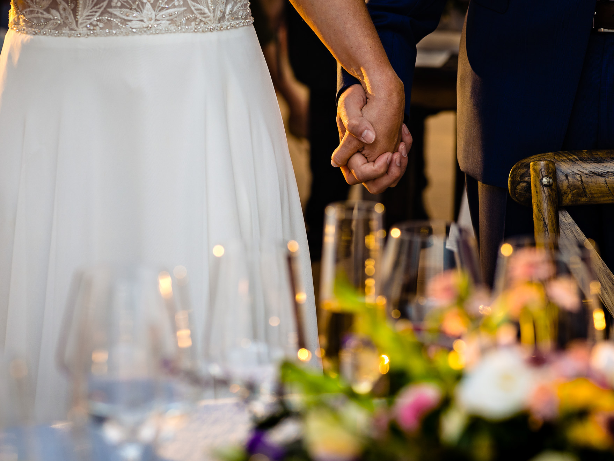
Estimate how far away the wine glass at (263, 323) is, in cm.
137.3
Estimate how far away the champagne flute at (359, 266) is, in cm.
161.3
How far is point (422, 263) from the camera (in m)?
1.461
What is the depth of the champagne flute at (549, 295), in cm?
134.5
